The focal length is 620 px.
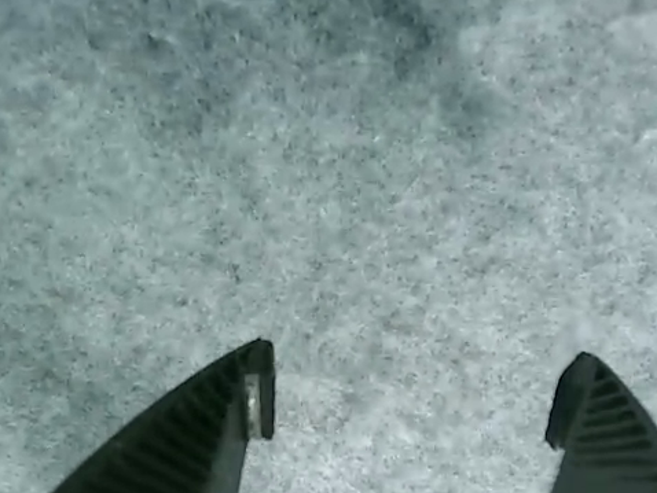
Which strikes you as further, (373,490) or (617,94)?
(373,490)

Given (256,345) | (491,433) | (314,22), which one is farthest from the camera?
(491,433)

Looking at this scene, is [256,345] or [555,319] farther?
[555,319]

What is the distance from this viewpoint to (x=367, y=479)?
0.20m

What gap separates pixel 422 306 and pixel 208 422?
0.306 feet

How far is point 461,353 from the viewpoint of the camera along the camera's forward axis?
187 millimetres

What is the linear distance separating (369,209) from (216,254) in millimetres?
45

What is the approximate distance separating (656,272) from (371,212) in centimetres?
8.5

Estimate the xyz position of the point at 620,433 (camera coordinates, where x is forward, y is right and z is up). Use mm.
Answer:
(98, 46, -29)

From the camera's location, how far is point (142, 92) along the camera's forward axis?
162 millimetres

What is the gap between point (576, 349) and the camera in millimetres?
187

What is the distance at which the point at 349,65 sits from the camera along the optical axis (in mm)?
162

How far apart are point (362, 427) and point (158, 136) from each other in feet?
0.35

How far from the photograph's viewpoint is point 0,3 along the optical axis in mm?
156

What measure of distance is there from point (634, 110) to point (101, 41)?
0.14 meters

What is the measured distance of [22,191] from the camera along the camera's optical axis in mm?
169

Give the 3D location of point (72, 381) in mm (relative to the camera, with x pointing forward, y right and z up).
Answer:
(185, -75, -40)

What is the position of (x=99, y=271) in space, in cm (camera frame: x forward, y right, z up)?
(17.6, -6.4, -0.7)

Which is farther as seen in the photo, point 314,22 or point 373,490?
point 373,490

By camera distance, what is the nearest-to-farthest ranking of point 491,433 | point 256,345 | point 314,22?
point 256,345 → point 314,22 → point 491,433

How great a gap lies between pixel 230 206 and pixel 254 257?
0.053 feet

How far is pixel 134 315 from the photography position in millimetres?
180

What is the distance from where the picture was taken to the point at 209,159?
16.8 centimetres
